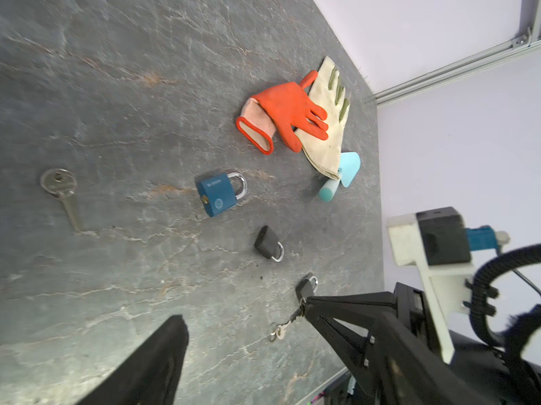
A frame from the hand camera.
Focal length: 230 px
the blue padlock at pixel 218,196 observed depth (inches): 9.8
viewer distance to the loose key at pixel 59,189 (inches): 6.6
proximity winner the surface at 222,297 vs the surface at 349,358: surface at 349,358
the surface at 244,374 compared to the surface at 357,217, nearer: surface at 244,374
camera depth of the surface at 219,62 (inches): 11.2
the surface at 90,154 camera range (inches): 7.2
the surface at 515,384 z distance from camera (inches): 5.7
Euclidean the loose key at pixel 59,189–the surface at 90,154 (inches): 1.3
